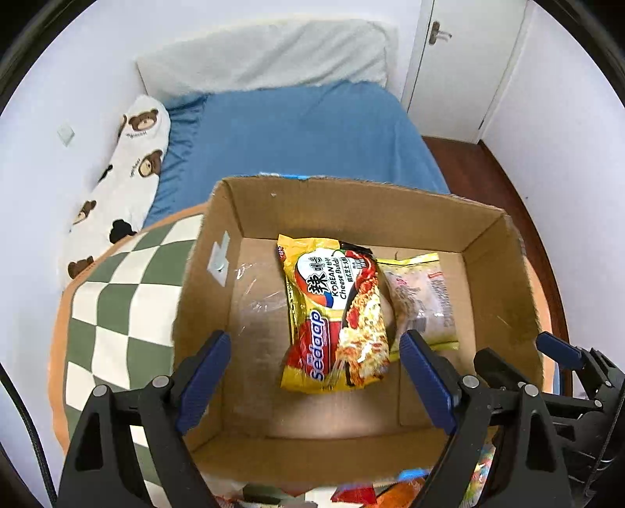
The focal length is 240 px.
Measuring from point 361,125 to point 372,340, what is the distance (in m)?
0.973

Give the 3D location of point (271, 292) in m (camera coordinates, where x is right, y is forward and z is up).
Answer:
(-0.047, 0.263, -0.032)

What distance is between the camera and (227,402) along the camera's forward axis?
8.34 inches

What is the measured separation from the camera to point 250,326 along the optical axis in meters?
0.247

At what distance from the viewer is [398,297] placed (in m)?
0.245

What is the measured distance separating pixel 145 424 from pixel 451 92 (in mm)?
2004

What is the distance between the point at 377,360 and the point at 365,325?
4.0 cm

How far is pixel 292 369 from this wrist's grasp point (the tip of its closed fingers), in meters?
0.104

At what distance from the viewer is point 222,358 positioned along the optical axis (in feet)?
0.321

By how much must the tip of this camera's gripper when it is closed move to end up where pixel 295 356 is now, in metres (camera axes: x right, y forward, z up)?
(-0.017, 0.086, -0.053)

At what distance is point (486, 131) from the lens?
4.698 feet

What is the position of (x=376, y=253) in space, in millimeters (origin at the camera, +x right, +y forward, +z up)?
(79, 292, 14)

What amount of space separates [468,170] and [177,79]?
2.056 meters

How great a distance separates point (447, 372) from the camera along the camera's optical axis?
0.072 metres

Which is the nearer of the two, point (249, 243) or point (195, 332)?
point (195, 332)

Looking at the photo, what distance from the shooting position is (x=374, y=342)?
0.226 meters

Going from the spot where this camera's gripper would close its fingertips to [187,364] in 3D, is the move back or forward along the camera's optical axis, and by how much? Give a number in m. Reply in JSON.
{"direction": "back", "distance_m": 0.053}

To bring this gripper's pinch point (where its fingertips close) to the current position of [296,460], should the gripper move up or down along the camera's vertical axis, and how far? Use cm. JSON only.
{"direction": "down", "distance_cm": 12.6}

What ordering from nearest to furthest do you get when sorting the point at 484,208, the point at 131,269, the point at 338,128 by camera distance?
the point at 484,208 → the point at 131,269 → the point at 338,128

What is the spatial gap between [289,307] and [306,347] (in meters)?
0.057

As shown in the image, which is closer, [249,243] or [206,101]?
[249,243]

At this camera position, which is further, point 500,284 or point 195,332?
point 500,284

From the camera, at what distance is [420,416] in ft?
0.704

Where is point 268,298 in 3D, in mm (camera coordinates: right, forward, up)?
(-50, 260, -38)

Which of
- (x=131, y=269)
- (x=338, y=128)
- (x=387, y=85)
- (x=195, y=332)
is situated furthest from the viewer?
(x=387, y=85)

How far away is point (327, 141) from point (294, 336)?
0.846 metres

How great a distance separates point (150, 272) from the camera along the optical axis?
0.879 feet
